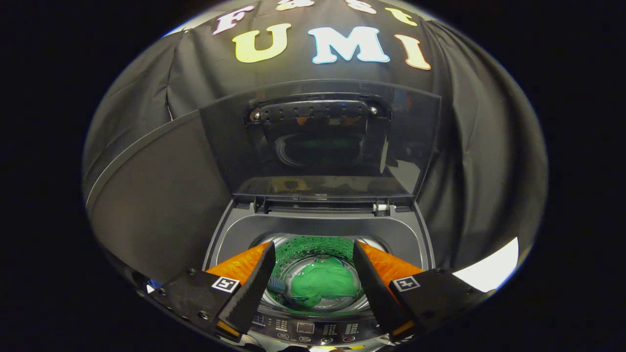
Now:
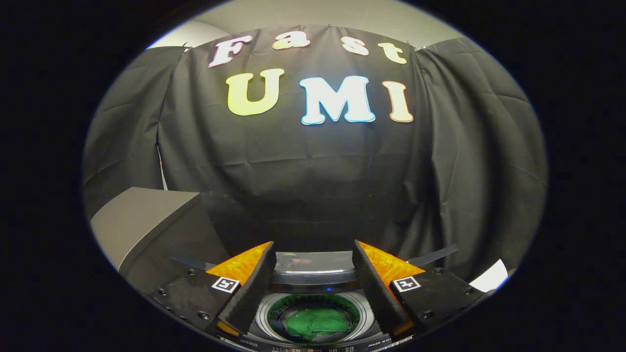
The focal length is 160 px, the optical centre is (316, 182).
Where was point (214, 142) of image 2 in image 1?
[224, 90]
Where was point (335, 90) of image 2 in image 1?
[345, 36]
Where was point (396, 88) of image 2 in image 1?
[409, 41]
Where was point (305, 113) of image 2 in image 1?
[315, 54]
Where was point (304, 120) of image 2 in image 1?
[315, 60]
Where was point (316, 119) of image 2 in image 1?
[327, 58]
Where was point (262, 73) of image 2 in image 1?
[268, 28]
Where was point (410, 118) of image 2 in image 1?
[427, 66]
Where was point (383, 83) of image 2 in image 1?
[395, 35]
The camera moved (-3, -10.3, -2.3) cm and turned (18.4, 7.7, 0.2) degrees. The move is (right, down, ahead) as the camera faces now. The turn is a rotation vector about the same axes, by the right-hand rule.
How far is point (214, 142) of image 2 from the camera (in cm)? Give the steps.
In image 1: (224, 90)
Lens distortion: too large to triangulate
Depth ≈ 69.3 cm
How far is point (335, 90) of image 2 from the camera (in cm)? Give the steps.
In image 1: (345, 36)
Lens distortion: too large to triangulate
Depth ≈ 67.7 cm
